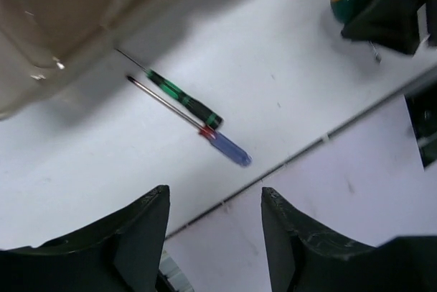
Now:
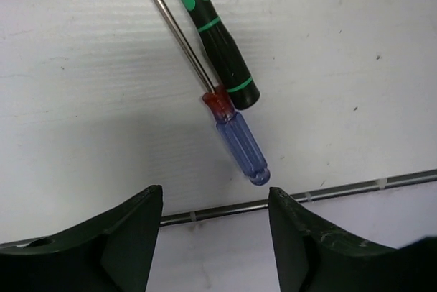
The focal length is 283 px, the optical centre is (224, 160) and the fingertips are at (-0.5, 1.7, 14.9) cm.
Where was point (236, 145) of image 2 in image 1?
[225, 150]
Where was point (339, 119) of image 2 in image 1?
[273, 115]
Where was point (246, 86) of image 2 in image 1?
[214, 118]
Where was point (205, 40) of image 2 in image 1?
[188, 107]
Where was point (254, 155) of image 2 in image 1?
[238, 151]
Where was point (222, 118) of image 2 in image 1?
[211, 138]
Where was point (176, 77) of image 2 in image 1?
[183, 129]
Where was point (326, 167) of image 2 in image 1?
[284, 144]
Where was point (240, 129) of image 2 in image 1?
[223, 140]
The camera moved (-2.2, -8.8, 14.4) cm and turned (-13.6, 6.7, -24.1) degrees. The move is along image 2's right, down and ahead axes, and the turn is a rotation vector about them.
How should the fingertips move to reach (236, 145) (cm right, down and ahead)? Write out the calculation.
In image 1: (225, 150)
Lens distortion: small
Without the rotation = (225, 150) rotated by (13.6, -6.7, 24.1) degrees = (211, 77)
Shift in y = 77 - 145 = -68 px
Pixels from centre = 77 - 160 = -83 px
Depth = (focal length × move down - pixels from centre × move ahead) / shift = (283 × (-8.8) - (-83) × 14.4) / (-68) = (-2490.4 - (-1195.2)) / (-68) = -1295.2 / (-68) = 19.0 cm
Right of the camera = (x - centre x) × depth / focal length = (236 - 224) × 19.0 / 283 = 0.8 cm
Down from the camera = (y - centre y) × depth / focal length = (145 - 160) × 19.0 / 283 = -1.0 cm
From the fingertips = (right, down, depth) - fingertips = (0.8, -1.0, 19.0) - (-0.5, 1.7, 14.9) = (1.3, -2.7, 4.1) cm
If I closed now, would that point be between the fingertips? no
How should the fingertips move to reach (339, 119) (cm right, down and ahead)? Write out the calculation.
In image 1: (273, 115)
Lens distortion: small
Without the rotation = (273, 115) rotated by (13.6, -6.7, 24.1) degrees = (271, 64)
Shift in x = 271 - 339 = -68 px
Pixels from centre = 271 - 224 = 47 px
Depth = (focal length × move right - pixels from centre × move ahead) / shift = (283 × (-2.2) - 47 × 14.4) / (-68) = (-622.6 - 676.8) / (-68) = -1299.4 / (-68) = 19.1 cm
Right of the camera = (x - centre x) × depth / focal length = (339 - 224) × 19.1 / 283 = 7.8 cm
Down from the camera = (y - centre y) × depth / focal length = (119 - 160) × 19.1 / 283 = -2.8 cm
From the fingertips = (right, down, depth) - fingertips = (7.8, -2.8, 19.1) - (-0.5, 1.7, 14.9) = (8.3, -4.5, 4.2) cm
If I closed now, would that point be between the fingertips? no
